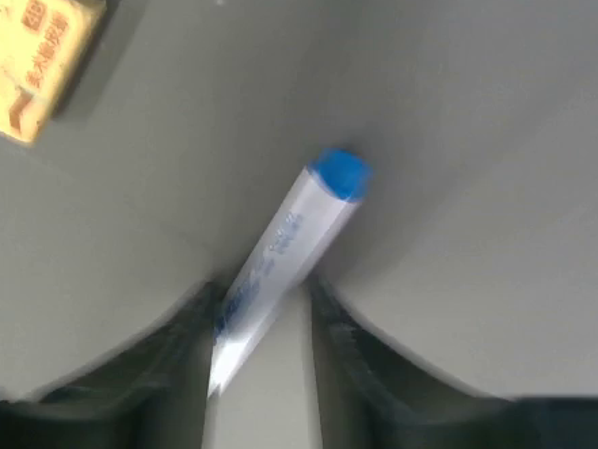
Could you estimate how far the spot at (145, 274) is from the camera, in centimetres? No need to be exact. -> 15
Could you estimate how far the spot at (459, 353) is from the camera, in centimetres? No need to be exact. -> 17
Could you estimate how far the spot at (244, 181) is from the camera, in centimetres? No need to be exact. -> 13
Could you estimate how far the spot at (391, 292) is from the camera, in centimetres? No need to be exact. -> 16
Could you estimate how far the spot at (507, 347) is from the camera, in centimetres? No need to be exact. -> 17
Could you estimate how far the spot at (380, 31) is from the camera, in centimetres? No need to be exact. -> 11
